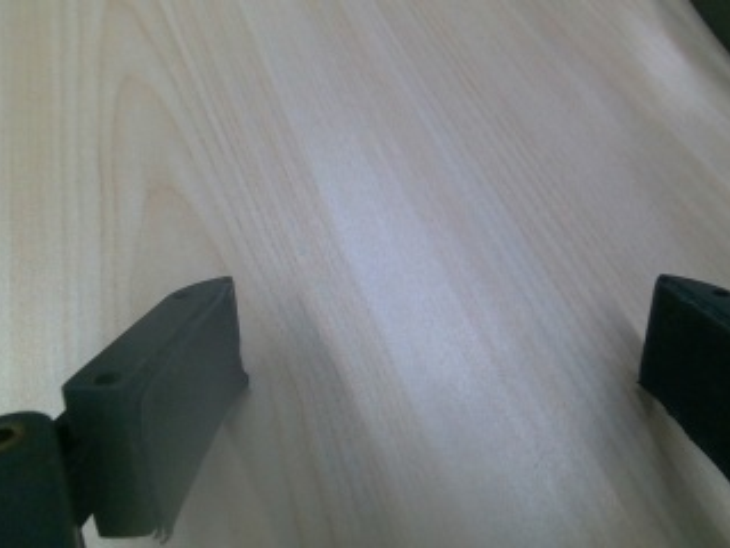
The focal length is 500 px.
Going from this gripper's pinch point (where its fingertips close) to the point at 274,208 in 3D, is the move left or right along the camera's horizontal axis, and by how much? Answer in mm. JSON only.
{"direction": "left", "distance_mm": 38}

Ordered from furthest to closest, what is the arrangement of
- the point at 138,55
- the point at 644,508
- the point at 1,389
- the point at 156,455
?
the point at 138,55, the point at 1,389, the point at 644,508, the point at 156,455

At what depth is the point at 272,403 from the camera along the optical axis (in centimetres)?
10.3

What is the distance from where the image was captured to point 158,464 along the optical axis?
0.215 ft

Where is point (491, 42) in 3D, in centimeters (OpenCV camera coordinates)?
(3.9, -7.1, 14.9)

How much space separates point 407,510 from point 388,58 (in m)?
0.123

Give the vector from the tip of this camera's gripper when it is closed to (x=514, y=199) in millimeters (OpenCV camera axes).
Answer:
(21, -27, 10)

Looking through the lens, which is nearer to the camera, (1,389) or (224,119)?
(1,389)

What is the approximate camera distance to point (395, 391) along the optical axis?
10.2 cm

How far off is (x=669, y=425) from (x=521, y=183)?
64 mm

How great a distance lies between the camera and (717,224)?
113mm

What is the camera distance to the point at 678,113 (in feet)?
0.426

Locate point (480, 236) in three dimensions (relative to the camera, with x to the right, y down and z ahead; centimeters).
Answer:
(2.8, -0.9, 11.7)

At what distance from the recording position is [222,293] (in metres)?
0.086

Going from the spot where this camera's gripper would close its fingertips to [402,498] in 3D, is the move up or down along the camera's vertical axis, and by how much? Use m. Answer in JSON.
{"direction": "down", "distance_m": 0.034}

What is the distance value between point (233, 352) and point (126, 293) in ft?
0.135

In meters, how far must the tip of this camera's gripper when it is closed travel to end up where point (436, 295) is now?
0.004

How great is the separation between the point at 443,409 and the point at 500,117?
0.268 feet

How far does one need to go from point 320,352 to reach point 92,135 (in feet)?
0.307

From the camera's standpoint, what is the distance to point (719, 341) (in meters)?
0.069

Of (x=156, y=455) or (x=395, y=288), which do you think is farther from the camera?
(x=395, y=288)

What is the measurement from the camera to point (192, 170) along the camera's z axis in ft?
0.439

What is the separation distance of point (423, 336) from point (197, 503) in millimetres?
54

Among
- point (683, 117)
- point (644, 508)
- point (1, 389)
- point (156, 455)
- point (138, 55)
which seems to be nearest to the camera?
point (156, 455)

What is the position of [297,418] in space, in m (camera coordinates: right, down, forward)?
(-0.013, 0.029, 0.101)

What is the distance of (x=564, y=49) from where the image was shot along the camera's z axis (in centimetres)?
14.5
